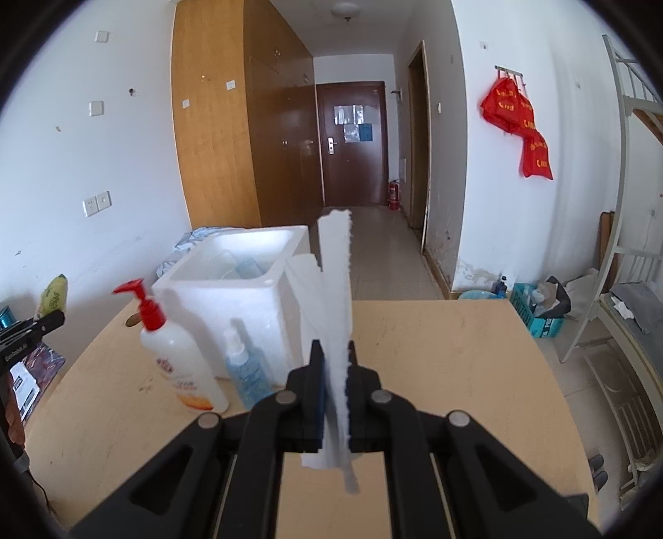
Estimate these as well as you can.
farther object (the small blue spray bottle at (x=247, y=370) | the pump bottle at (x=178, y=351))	the small blue spray bottle
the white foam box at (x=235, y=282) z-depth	0.251 m
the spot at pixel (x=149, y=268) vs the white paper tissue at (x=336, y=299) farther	the spot at pixel (x=149, y=268)
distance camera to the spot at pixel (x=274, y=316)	0.256 m
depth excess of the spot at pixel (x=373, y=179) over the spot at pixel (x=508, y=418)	3.454 m
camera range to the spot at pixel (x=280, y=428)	0.068 m
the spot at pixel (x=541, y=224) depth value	1.237 m
